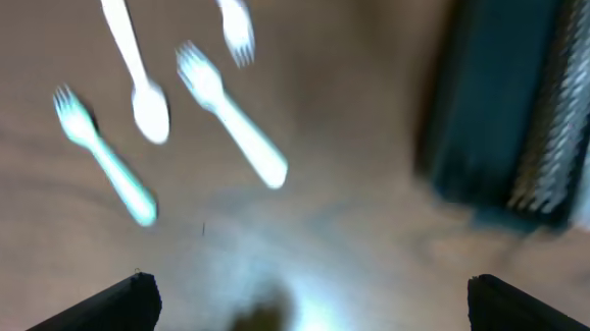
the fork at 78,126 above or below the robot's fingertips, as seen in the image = above
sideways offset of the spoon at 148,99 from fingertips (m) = left: 0.166
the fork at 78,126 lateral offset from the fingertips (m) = left: 0.237
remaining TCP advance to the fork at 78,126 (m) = 0.254
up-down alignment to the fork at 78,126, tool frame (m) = down: 0.032
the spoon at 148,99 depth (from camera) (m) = 0.342
